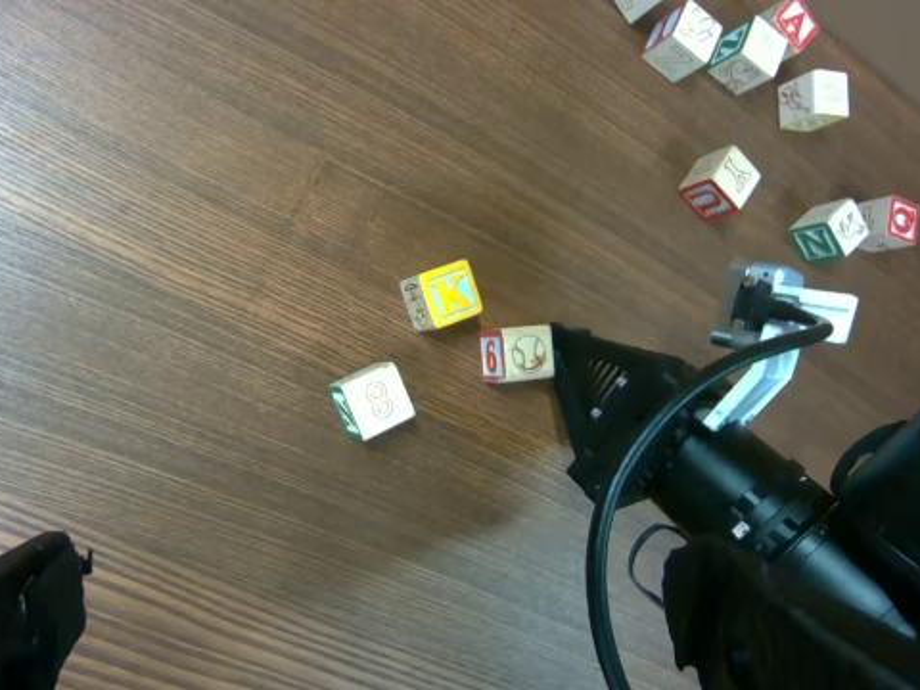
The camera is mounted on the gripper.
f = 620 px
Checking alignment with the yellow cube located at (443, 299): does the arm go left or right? Right.
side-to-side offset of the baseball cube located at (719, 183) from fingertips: Right: 20.6cm.
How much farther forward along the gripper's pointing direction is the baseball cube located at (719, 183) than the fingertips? Approx. 31.6cm.
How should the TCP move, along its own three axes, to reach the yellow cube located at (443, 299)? Right: 3.0cm, down: 4.8cm and forward: 22.9cm.
